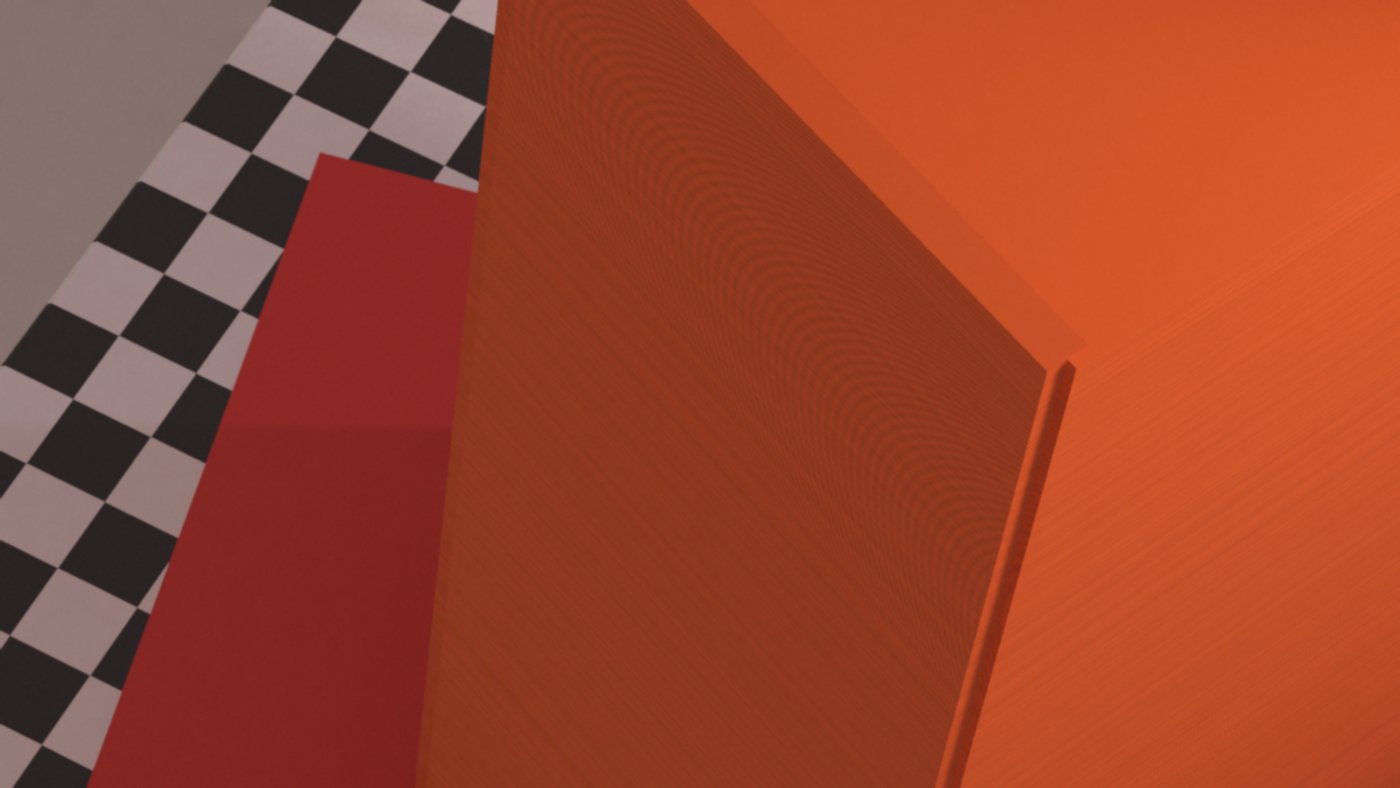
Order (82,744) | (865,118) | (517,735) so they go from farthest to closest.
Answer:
(82,744) > (517,735) > (865,118)

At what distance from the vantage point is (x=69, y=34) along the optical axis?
2.94 metres

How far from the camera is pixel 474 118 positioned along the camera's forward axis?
6.684 ft

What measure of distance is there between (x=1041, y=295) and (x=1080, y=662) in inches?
7.28

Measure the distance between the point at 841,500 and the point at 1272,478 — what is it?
128mm

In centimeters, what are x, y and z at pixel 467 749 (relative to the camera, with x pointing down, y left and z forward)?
(12.0, 7.9, 175.2)

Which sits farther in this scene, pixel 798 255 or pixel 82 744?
pixel 82 744

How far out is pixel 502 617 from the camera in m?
1.67

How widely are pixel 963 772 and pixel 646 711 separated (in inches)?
6.65

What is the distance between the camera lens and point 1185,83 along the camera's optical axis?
136.1cm

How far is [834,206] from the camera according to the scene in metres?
1.35

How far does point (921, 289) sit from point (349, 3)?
2.510 ft

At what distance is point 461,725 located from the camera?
174.6 cm

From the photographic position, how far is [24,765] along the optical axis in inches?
72.99

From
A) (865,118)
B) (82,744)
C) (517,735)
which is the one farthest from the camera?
(82,744)

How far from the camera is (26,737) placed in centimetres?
186.0

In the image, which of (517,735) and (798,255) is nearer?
(798,255)

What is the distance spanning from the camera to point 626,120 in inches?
55.99

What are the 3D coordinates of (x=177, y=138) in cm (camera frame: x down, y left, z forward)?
(-9.9, 20.3, 201.7)

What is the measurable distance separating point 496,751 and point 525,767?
0.02 meters

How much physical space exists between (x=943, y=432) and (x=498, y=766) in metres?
0.41

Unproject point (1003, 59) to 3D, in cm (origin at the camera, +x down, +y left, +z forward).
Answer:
(-8.8, -8.0, 136.0)
